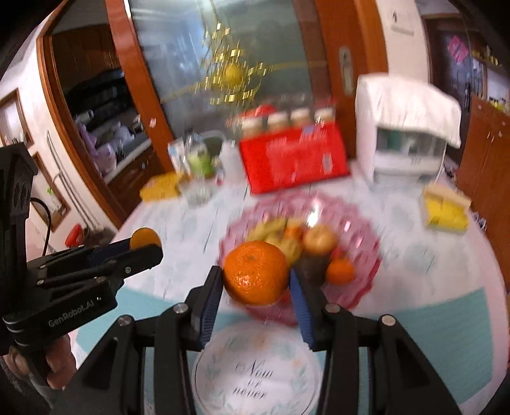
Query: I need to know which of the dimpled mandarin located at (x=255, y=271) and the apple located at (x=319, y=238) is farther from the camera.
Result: apple
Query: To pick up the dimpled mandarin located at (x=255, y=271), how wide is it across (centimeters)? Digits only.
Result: 4
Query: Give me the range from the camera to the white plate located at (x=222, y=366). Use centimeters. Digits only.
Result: 24
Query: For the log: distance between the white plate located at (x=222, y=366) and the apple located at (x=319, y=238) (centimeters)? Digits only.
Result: 27
